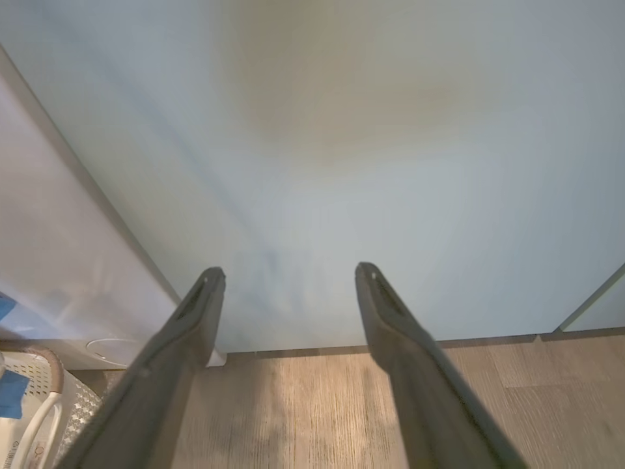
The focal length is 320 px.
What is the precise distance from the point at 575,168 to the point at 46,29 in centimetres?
30.0

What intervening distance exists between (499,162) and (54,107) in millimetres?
254

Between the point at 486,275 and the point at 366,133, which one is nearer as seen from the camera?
the point at 366,133

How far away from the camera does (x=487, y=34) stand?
143mm

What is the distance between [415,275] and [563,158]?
0.452 ft

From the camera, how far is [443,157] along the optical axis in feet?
0.63

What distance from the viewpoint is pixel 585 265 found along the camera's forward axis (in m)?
0.29

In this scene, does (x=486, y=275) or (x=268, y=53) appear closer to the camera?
(x=268, y=53)

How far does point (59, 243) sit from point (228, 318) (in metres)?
0.17

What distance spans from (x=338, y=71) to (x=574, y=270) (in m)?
0.29

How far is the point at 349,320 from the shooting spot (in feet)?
1.14

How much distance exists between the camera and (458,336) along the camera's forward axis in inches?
15.53

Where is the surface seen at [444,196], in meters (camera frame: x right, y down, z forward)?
(0.089, -0.025, 0.217)

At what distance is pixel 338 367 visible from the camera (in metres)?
0.46

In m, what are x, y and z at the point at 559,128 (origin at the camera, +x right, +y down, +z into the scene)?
(0.141, -0.060, 0.183)

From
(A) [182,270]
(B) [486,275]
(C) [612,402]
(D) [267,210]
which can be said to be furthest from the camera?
(C) [612,402]

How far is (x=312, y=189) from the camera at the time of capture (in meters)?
0.20

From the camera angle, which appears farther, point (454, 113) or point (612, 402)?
point (612, 402)

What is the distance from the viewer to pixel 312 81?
0.15 meters

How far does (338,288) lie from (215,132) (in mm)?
183

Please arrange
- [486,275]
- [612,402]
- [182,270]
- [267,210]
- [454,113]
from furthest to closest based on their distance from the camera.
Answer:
[612,402]
[486,275]
[182,270]
[267,210]
[454,113]

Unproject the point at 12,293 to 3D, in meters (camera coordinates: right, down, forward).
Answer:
(-0.289, 0.057, 0.278)

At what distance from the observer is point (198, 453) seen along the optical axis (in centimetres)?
40.1
